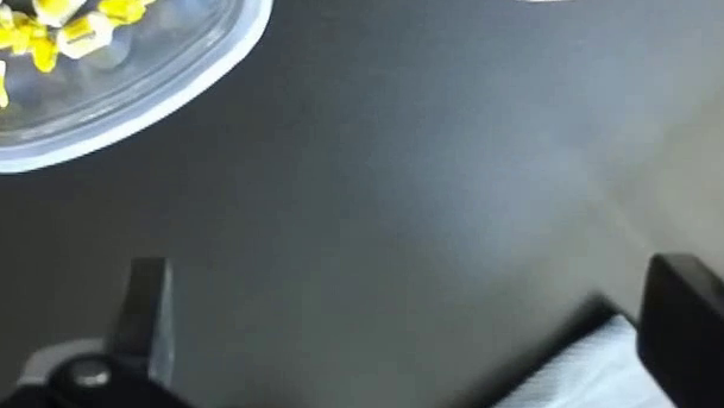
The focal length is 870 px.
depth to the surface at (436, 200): 55.1cm
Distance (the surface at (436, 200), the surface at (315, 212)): 7.9cm
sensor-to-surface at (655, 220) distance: 63.8cm
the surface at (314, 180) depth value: 50.6cm
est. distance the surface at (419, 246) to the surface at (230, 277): 12.5cm
